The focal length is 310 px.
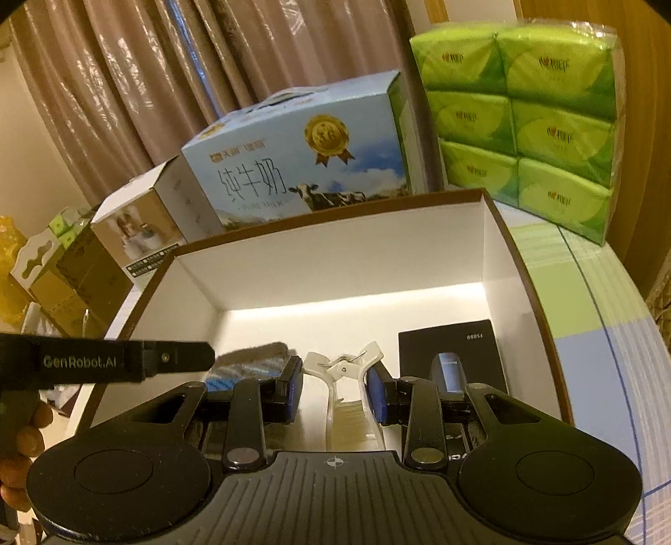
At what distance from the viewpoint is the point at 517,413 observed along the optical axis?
0.231ft

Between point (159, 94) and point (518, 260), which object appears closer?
point (518, 260)

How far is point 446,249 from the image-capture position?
29.1 cm

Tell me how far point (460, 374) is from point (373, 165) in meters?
0.219

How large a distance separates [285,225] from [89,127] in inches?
65.36

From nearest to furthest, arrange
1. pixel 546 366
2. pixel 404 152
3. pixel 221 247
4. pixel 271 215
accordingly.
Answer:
pixel 546 366 → pixel 404 152 → pixel 221 247 → pixel 271 215

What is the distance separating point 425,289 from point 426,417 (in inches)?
10.82

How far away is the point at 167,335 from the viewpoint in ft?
1.030

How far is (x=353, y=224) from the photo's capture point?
0.936ft

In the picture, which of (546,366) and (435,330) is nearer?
(546,366)

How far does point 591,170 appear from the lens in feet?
0.786

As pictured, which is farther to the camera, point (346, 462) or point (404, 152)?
point (404, 152)

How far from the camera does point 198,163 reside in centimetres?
36.0

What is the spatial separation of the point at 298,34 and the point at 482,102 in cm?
93.0

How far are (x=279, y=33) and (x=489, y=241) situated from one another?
1149 mm

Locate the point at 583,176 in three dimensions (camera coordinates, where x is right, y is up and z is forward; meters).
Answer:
(0.282, 0.129, 0.254)

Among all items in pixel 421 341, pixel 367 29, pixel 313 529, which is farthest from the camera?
pixel 367 29

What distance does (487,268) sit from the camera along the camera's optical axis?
28.0 cm

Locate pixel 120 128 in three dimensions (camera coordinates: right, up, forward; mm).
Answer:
(-988, 745, 1048)

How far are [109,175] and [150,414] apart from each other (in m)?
1.853

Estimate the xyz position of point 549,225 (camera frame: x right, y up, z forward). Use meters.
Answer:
(0.286, 0.087, 0.341)

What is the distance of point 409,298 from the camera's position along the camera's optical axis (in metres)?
0.333

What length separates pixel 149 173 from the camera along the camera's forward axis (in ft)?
1.260
